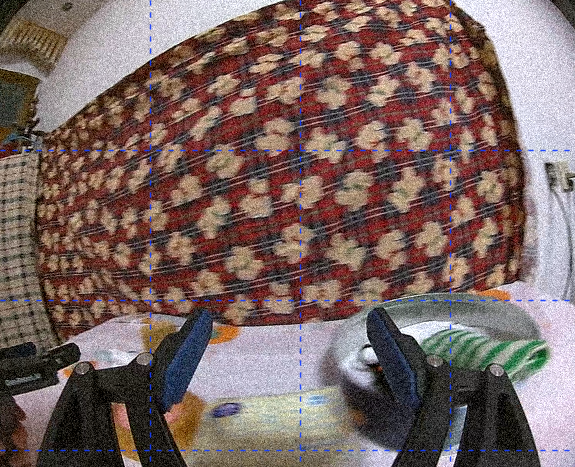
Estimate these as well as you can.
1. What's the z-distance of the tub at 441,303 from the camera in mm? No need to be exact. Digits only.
330
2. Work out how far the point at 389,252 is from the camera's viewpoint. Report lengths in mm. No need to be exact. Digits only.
437
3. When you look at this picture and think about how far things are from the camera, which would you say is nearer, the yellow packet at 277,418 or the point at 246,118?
yellow packet at 277,418
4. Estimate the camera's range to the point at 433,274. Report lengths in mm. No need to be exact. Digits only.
434
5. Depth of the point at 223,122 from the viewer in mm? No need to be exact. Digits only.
450
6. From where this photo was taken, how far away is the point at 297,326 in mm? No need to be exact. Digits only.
467
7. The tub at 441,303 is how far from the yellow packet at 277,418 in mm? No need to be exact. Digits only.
325
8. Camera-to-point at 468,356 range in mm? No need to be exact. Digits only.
160
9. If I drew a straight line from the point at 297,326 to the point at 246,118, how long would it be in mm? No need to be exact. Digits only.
438
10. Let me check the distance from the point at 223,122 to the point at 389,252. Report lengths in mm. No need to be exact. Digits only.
427
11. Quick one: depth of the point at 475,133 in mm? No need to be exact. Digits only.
389
